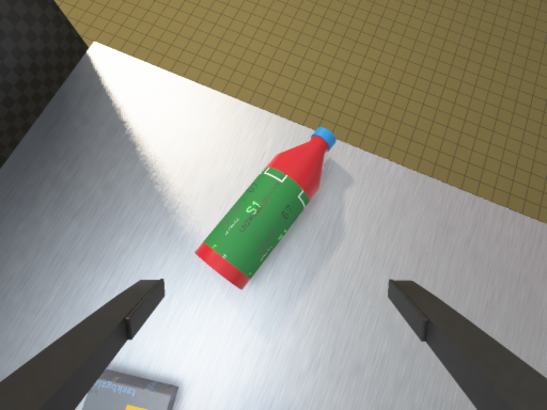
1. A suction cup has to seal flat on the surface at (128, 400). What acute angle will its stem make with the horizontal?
about 90 deg
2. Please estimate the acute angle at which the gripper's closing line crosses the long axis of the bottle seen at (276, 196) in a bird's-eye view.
about 53 deg
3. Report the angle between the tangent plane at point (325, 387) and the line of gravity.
about 90 deg
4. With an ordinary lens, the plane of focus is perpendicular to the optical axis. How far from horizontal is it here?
about 15 deg
